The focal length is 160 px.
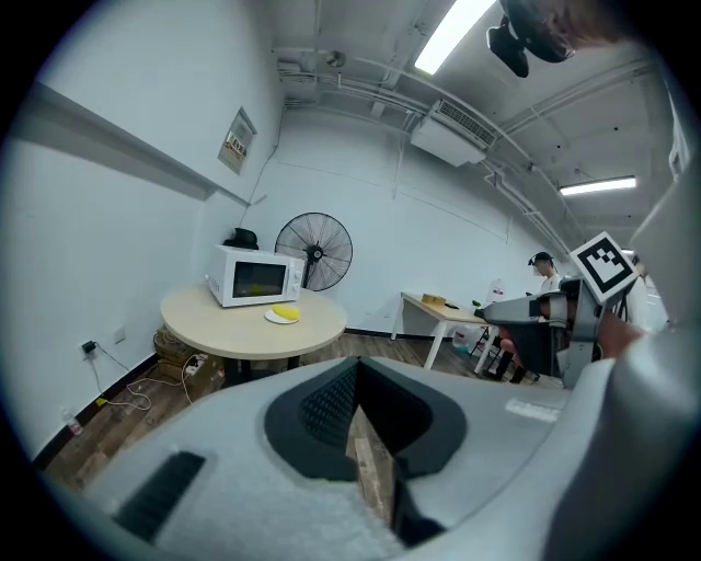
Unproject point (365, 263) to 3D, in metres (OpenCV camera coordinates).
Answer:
(0.141, -0.190, 2.237)

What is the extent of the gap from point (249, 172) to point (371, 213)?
1607 millimetres

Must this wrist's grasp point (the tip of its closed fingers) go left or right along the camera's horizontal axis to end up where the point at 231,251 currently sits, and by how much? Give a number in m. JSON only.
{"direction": "left", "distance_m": 0.525}

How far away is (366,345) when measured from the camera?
6.837 ft

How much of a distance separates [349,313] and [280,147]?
2.532m

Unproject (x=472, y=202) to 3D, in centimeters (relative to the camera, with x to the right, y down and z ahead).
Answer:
(204.1, -131.0, 237.7)

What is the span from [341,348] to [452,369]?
1.482 meters

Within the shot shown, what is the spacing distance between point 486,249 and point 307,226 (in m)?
3.048

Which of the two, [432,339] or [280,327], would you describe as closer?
[280,327]

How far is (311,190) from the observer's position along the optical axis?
1.976 m

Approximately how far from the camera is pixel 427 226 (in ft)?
7.565

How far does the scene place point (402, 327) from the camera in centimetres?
246.0

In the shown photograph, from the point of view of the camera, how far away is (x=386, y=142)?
2028 millimetres

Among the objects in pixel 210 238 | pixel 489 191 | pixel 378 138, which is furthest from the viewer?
pixel 489 191

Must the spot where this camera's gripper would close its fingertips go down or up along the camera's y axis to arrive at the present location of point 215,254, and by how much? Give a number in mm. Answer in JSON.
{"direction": "up", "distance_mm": 169}

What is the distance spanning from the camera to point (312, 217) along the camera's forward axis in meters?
1.486

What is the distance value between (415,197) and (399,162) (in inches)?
22.45

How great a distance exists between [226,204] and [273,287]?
131.9cm

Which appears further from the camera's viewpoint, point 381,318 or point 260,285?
point 381,318

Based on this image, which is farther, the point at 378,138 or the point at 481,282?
the point at 481,282

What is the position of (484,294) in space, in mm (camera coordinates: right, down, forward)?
(2464, 320, 2672)

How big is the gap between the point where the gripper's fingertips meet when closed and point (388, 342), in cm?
239.7

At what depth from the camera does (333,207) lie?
6.757ft

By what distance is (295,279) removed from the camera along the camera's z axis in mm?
916

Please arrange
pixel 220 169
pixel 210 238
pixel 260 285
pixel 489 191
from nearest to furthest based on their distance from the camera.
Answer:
pixel 260 285, pixel 220 169, pixel 210 238, pixel 489 191

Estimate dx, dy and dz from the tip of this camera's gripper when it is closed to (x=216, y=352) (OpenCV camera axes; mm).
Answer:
(-418, 169, 271)

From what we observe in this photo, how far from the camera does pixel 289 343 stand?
537mm
